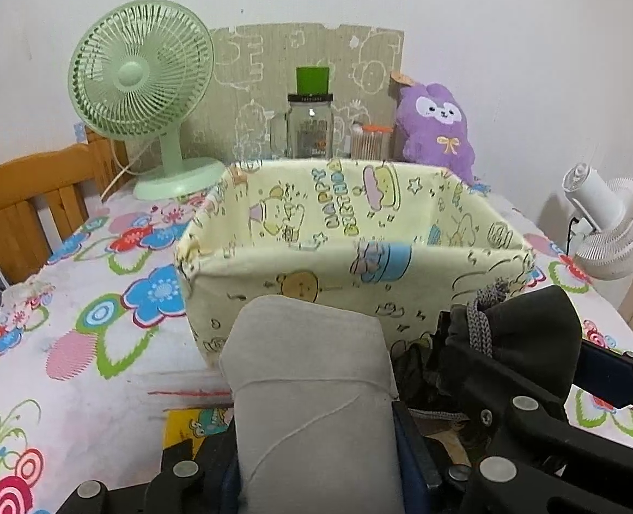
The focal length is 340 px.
The surface at 427,271 lies at roughly 0.160 metres from the camera.
The picture puts the surface at 117,166 at a depth of 0.591 metres.
The distance between the lens and the surface at 513,269 is 0.162 metres.
In this photo, of the surface at 591,364 and the surface at 222,489, the one closer to the camera is the surface at 222,489.
The picture puts the surface at 186,160 at a depth of 0.601 metres.
Seen from the camera, the surface at 548,252 lies at a depth of 0.371 metres.
From the surface at 513,269 to the surface at 548,252 it is 0.290 metres.
